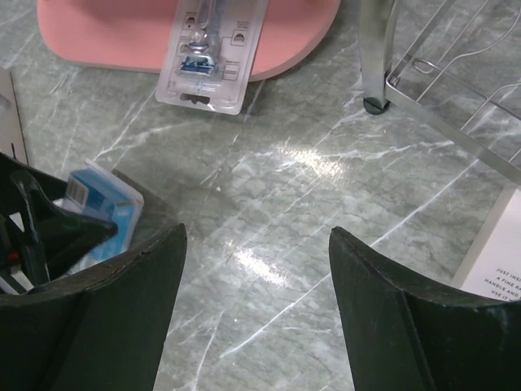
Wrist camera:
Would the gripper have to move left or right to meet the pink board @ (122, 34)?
Left
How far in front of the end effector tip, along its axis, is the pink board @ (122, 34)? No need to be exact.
12 inches
